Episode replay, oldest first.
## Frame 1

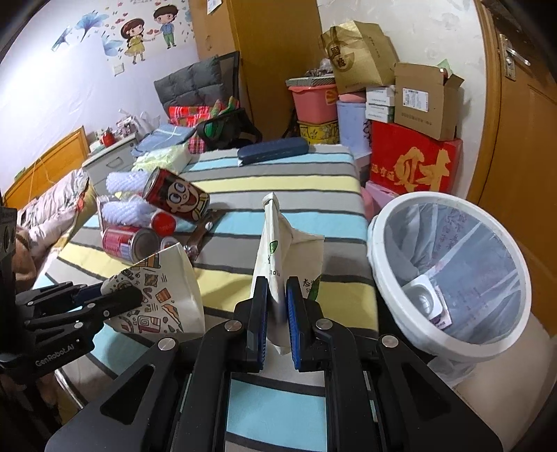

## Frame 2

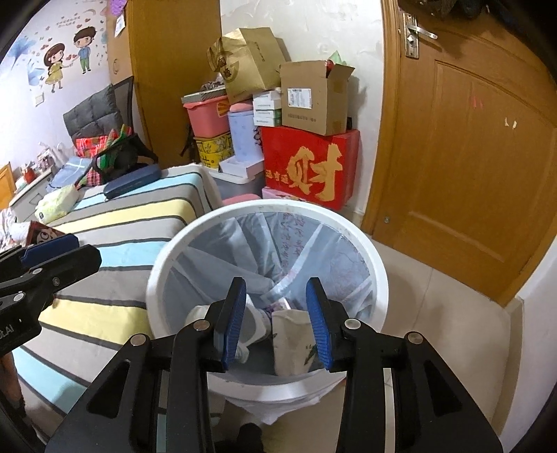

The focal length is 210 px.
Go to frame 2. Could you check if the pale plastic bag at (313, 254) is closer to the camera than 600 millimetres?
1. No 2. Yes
2. Yes

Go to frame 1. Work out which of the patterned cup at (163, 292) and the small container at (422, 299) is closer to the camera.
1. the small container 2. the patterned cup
2. the patterned cup

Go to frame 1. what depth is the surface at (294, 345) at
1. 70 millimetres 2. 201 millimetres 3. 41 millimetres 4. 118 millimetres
1. 70 millimetres

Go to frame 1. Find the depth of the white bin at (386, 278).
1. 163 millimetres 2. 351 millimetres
1. 163 millimetres

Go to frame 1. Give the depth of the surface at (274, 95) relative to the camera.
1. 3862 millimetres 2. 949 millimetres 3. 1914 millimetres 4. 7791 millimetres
2. 949 millimetres

